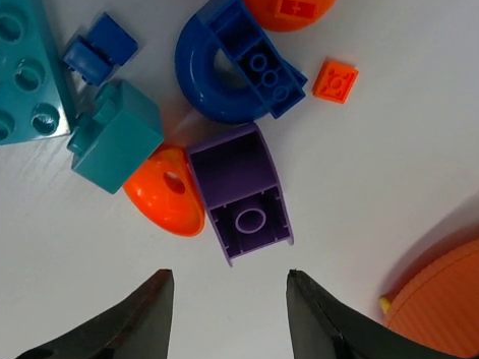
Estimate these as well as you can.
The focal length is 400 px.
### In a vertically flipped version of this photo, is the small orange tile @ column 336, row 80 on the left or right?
right

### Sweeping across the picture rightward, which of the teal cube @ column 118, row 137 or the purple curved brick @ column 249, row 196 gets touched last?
the purple curved brick

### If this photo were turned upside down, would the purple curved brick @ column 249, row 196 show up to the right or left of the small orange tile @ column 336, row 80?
right

